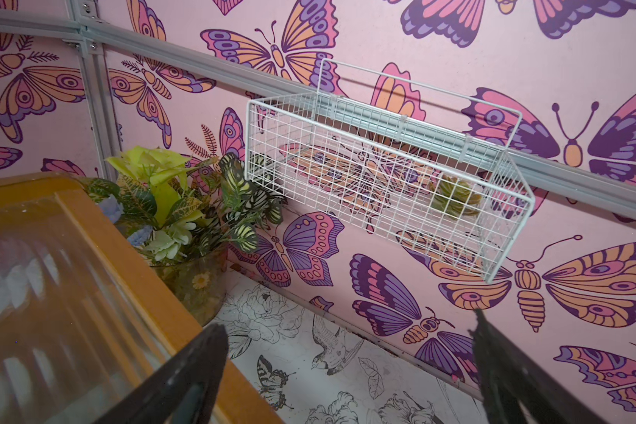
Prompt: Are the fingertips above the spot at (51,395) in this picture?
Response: Yes

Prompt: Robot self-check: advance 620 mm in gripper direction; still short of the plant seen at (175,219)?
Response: No

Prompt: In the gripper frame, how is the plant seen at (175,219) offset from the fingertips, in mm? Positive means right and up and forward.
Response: [-262, -118, 262]

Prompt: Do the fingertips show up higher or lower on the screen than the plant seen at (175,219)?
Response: Lower

